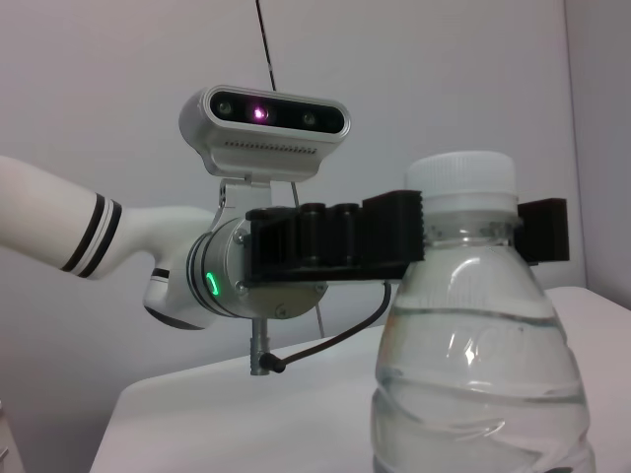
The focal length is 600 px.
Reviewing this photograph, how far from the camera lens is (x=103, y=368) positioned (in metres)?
0.742

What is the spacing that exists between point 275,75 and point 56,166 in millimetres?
268

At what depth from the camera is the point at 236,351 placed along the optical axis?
30.32 inches

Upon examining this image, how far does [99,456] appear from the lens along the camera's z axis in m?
0.586

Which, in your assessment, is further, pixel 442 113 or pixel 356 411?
pixel 442 113

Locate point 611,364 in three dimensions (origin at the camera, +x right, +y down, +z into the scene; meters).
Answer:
(0.281, 0.123, 0.586)

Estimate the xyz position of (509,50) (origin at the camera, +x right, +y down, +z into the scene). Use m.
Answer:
(0.225, -0.226, 0.725)

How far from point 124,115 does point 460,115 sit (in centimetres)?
39.7

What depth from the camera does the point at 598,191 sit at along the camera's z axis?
2.403 feet

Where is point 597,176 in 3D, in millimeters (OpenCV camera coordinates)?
(332, -74, 725)

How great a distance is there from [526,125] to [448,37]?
149 mm

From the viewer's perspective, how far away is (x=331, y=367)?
2.241ft

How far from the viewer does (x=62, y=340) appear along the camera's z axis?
72.4 centimetres

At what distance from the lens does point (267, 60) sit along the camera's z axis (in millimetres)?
688

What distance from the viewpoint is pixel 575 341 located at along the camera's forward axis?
0.644 meters

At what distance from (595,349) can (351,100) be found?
38.3cm

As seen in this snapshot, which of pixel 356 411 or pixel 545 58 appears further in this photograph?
pixel 545 58

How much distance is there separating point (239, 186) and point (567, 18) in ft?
1.844

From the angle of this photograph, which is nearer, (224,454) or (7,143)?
(224,454)

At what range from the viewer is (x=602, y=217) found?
2.410 feet

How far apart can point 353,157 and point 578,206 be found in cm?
30.5
